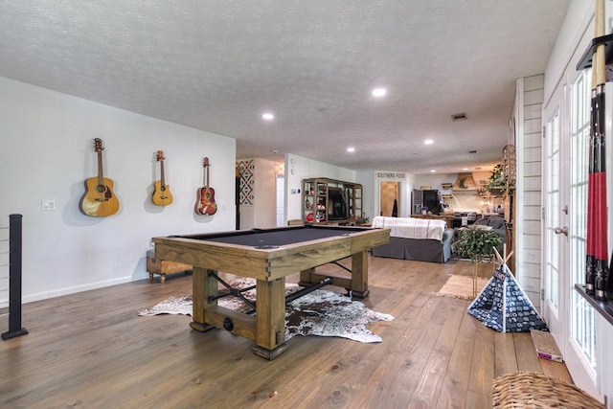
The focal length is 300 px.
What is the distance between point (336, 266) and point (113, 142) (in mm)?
3778

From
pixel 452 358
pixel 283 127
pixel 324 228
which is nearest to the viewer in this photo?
pixel 452 358

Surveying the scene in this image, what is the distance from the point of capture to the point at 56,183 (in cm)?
341

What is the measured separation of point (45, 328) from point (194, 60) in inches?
105

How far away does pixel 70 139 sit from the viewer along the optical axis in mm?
3518

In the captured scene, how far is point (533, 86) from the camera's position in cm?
289

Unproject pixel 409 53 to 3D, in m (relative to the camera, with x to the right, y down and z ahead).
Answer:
(0.86, -1.26, 2.48)

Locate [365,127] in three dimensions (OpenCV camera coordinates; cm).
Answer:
(95, -124, 482)

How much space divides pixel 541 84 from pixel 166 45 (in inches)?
134

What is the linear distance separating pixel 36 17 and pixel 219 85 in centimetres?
145

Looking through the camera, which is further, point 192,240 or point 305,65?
point 305,65

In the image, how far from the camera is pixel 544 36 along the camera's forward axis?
222cm

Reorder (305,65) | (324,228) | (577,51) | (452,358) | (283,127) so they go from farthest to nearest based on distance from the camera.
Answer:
(283,127) → (324,228) → (305,65) → (452,358) → (577,51)

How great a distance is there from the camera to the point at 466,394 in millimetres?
1706

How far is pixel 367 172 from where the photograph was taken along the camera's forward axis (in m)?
10.5

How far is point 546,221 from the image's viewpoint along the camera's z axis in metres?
2.54

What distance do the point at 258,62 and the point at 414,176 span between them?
10.2 meters

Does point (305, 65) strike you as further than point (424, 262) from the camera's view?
No

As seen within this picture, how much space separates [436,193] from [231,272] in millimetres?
10721

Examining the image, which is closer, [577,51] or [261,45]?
[577,51]

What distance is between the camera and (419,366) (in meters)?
2.00

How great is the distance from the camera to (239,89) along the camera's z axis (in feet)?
10.7

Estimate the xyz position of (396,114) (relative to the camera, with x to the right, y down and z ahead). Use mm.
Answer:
(1233, -1240, 4105)
